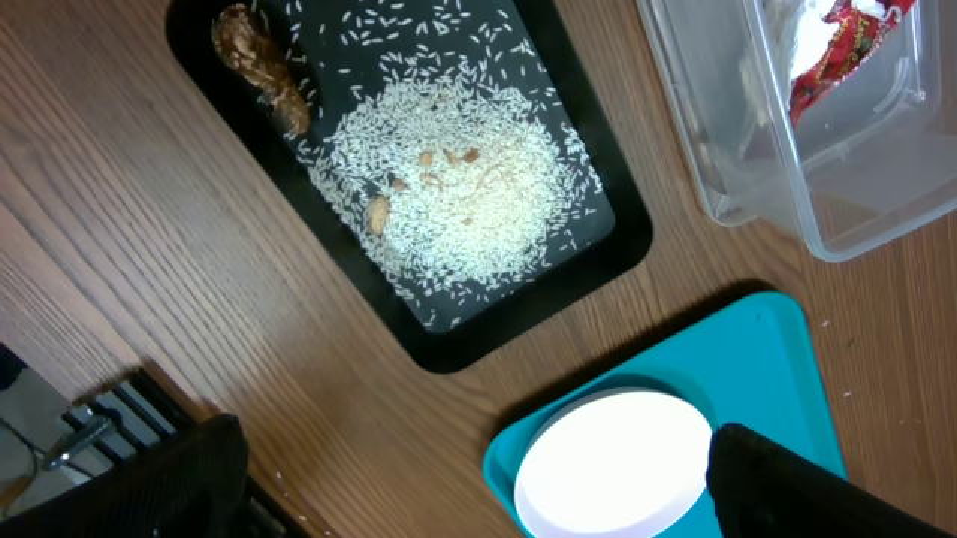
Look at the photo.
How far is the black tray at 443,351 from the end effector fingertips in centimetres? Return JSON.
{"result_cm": 27.2}

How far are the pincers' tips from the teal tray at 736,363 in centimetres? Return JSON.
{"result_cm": 41.0}

